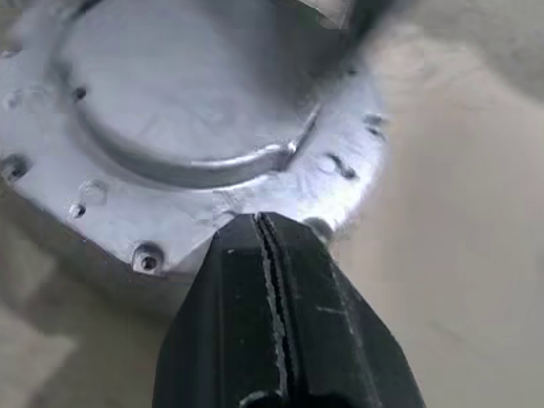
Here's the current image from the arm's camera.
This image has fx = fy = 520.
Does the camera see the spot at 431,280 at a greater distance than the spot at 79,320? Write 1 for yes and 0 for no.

1

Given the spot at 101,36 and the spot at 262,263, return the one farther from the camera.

spot at 101,36

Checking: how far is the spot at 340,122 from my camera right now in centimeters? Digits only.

11.8

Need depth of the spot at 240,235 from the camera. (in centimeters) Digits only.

8.4

